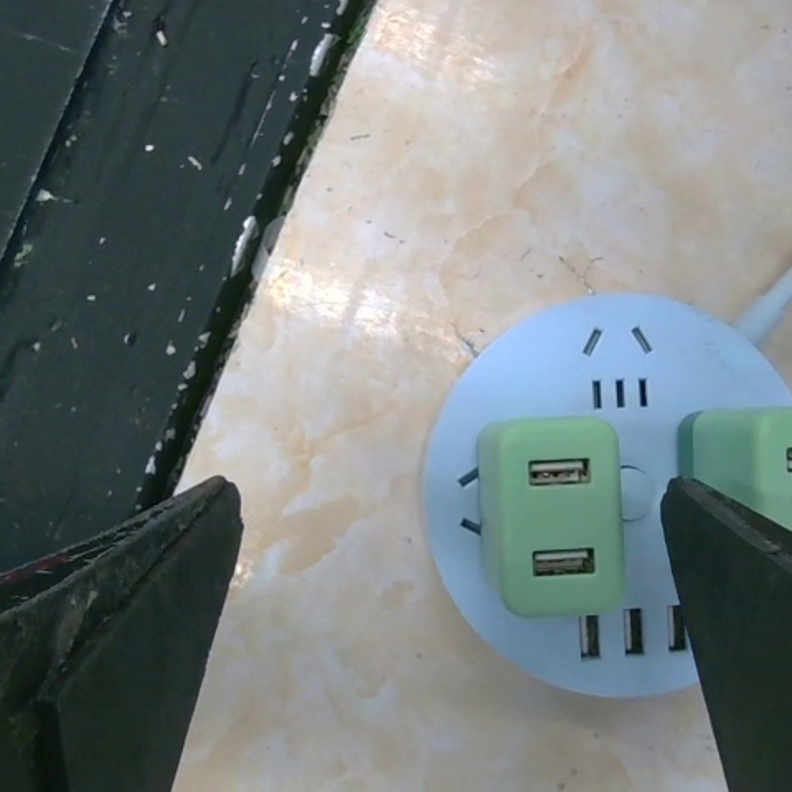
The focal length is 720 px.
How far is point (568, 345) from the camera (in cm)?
19.1
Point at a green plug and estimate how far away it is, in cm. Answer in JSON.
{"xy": [548, 457], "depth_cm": 14.2}
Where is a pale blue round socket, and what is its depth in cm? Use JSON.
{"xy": [611, 339], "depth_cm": 19.2}
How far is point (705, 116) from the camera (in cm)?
22.7
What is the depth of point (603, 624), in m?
0.188
